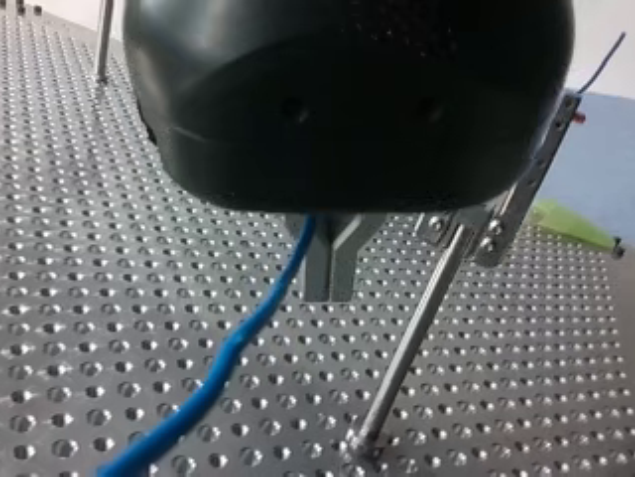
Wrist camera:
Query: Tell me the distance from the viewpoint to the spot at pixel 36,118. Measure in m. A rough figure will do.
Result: 0.48
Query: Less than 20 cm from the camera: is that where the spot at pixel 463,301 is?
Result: Nope.
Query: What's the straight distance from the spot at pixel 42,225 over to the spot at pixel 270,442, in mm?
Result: 193
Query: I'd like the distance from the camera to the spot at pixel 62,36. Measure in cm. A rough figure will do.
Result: 70
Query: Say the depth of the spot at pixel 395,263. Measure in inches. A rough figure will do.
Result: 18
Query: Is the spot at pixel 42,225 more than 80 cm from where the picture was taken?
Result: Nope.
